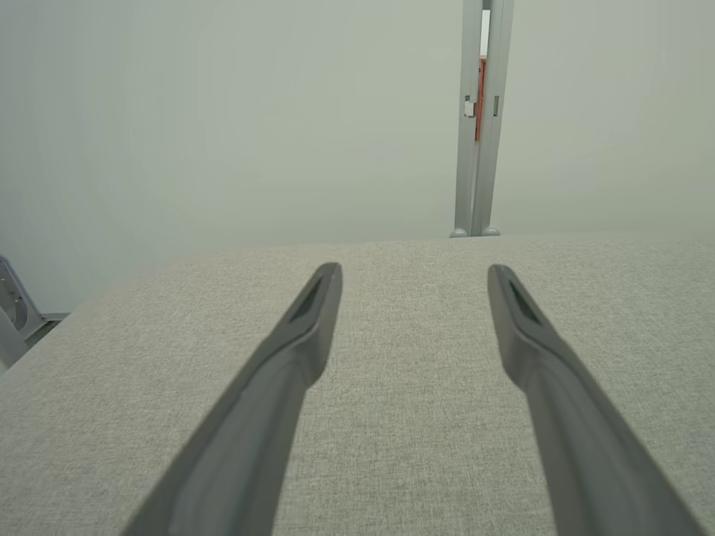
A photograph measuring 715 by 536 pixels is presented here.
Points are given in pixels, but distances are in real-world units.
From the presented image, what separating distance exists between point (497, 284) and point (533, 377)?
28mm

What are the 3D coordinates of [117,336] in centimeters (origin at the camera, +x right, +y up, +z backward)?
(-20.8, -5.9, -34.1)

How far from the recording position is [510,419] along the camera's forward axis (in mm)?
215

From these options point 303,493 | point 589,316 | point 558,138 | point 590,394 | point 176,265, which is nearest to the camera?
point 590,394

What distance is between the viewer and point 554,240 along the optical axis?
0.407m

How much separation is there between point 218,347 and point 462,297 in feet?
0.683

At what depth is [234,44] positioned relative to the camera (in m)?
0.600

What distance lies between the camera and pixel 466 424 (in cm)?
21.6

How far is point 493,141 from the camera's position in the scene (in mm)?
650

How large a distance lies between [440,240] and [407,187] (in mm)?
303

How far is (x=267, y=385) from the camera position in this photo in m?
0.070

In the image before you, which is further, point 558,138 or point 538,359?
point 558,138

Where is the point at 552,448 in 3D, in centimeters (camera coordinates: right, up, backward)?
(3.5, -3.3, -6.2)

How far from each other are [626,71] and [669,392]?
0.621 meters

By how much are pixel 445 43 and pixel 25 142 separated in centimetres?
77.5

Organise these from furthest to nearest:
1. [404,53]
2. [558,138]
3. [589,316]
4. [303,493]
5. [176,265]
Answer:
[558,138] > [404,53] > [176,265] > [589,316] > [303,493]

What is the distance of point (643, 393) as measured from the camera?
0.215m

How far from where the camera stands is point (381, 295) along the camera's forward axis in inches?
13.26

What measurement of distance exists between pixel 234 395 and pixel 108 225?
869mm

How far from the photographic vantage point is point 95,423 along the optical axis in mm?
258

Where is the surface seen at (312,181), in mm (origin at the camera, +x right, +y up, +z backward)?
(-85, 168, -711)

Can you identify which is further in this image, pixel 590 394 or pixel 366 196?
pixel 366 196

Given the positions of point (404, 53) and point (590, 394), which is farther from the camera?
point (404, 53)
